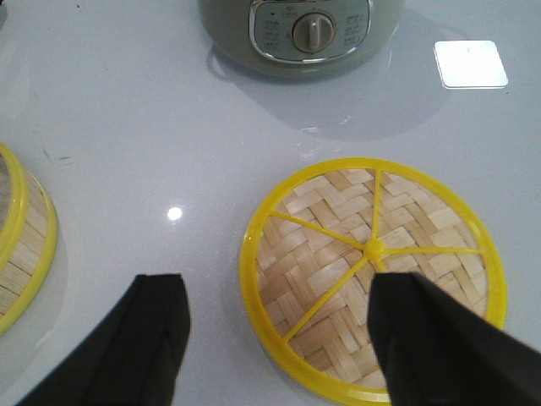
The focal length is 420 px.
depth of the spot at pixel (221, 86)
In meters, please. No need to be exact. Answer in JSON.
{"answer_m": 0.50}
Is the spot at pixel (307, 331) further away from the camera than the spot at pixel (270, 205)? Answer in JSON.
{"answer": false}
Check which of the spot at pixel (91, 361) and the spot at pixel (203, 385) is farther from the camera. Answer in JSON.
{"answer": "spot at pixel (203, 385)"}
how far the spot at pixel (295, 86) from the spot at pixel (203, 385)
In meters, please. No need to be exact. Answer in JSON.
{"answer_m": 0.33}
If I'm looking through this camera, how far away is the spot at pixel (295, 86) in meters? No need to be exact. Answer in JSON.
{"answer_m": 0.49}
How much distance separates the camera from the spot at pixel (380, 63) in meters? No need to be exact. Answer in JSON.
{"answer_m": 0.51}
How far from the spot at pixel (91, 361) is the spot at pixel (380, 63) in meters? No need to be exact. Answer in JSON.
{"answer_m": 0.50}
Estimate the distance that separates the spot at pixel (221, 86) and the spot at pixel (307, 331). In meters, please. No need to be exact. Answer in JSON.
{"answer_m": 0.31}
